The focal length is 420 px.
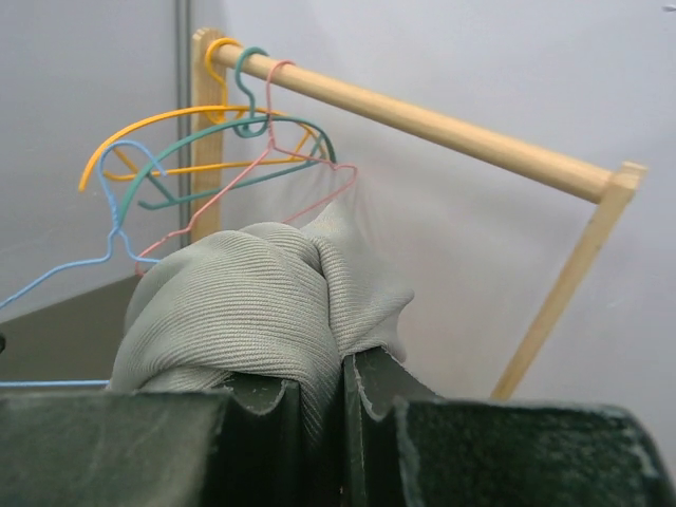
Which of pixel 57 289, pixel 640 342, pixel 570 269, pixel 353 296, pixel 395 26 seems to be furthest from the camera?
pixel 57 289

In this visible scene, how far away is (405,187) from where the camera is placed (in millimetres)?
684

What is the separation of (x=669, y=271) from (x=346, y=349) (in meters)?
0.557

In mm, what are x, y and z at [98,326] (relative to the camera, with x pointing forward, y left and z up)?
(842, 491, -143)

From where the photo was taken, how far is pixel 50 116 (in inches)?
30.42

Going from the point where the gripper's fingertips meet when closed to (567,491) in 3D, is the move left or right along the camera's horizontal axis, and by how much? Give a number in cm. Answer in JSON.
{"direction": "right", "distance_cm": 2.0}

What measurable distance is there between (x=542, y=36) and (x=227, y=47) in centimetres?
39.8

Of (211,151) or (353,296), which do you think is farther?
(211,151)

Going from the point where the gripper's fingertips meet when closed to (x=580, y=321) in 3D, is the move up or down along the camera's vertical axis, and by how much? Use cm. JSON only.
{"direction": "down", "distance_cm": 7.0}

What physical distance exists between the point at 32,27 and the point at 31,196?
12.10 inches

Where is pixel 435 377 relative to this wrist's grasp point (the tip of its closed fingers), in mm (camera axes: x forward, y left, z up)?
(620, -186, -204)

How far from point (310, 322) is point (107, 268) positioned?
107.9 cm

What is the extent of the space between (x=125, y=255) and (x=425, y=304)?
29.93 inches

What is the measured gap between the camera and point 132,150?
923mm

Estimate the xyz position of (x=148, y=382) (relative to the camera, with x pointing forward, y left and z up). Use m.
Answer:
(0.093, 0.043, -0.028)

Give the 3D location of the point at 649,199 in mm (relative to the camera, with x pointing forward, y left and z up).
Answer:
(479, -365, 68)

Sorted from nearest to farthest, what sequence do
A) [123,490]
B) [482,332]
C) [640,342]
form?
1. [123,490]
2. [640,342]
3. [482,332]

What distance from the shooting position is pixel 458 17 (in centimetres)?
54.9

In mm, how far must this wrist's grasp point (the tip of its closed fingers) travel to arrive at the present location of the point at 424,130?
316

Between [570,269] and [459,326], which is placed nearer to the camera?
[570,269]

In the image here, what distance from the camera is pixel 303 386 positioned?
80 mm

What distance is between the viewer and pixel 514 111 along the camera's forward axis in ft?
1.780

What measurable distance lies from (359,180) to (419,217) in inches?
5.18

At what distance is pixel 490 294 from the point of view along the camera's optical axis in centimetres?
64.7

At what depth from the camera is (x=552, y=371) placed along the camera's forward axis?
62.1 cm

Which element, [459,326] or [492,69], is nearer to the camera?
[492,69]

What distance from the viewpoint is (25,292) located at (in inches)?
35.05
